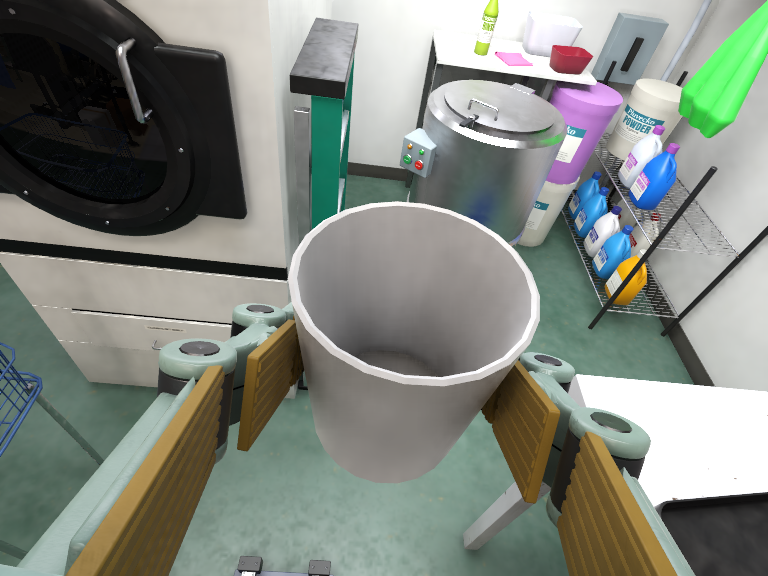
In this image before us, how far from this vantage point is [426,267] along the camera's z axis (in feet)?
0.663

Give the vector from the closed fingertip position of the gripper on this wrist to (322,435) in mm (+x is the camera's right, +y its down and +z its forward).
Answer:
(-34, 36, -4)

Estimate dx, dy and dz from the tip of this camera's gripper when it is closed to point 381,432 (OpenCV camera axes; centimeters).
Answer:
(-0.7, 2.1, -4.5)

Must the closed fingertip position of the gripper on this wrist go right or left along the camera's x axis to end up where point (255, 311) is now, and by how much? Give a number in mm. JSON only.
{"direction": "left", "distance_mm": 56}

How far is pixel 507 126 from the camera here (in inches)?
64.53

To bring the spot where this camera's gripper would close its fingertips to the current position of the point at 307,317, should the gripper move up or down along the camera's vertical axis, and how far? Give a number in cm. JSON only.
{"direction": "up", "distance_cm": 2.2}

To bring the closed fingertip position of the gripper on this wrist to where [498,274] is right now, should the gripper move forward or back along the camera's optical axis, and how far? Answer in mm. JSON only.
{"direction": "back", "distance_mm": 21}

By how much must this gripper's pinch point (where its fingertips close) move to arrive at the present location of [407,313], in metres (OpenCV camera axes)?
(0.007, -0.018, 0.027)

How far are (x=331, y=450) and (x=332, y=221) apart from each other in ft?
0.345

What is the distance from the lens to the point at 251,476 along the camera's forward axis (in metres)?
1.608

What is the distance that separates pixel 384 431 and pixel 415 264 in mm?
82

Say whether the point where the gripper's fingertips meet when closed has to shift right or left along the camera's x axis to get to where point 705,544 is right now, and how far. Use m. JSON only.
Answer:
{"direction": "right", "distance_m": 0.478}

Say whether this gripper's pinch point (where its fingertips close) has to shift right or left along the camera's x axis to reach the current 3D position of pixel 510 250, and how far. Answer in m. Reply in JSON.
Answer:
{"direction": "right", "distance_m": 0.044}

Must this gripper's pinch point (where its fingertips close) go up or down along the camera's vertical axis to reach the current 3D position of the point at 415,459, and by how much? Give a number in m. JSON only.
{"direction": "down", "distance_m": 0.040}

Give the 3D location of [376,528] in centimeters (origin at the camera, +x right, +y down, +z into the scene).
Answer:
(-2.7, 87.1, 153.9)

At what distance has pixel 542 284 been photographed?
2527 millimetres

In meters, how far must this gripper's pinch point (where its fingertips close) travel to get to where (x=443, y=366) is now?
0.044

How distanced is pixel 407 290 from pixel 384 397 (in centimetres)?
9.0

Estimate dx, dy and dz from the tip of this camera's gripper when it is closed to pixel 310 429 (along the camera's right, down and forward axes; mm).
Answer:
(-310, 555, 1562)

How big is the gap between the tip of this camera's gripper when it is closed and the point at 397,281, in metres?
0.037
